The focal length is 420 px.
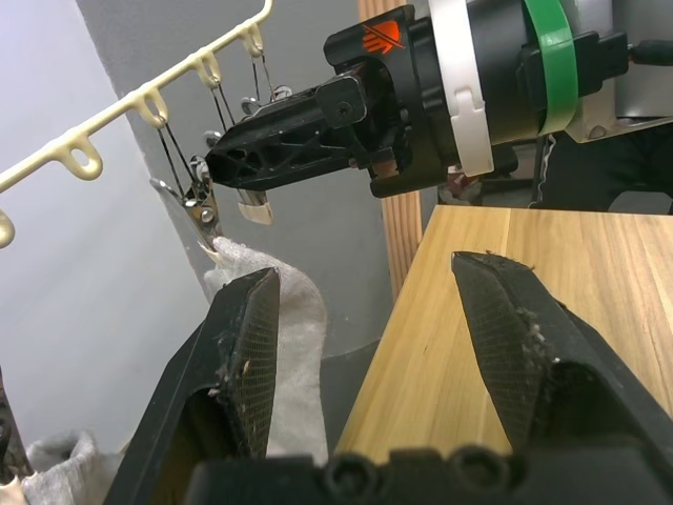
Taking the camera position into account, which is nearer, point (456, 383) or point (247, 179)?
point (247, 179)

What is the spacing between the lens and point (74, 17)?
64.1 cm

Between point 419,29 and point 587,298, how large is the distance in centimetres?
35.6

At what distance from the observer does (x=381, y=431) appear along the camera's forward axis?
0.32 meters

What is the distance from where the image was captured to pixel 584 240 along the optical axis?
0.45 m

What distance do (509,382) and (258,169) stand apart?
11.3cm

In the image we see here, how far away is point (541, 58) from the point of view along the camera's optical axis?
0.385 feet

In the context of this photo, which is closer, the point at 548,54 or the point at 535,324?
the point at 535,324

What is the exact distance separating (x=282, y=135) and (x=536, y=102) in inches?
3.22

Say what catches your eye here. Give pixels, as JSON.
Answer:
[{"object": "grey sock", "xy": [284, 326]}]

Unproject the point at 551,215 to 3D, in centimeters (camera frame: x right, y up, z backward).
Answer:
(24.3, 4.0, -48.2)

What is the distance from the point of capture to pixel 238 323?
73 mm

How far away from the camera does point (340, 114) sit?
126mm

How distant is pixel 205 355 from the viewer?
68mm

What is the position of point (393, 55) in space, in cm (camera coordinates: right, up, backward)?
(1.6, 6.2, -13.1)

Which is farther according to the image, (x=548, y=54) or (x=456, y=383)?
(x=456, y=383)

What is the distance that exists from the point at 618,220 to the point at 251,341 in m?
0.50

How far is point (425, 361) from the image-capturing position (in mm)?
367
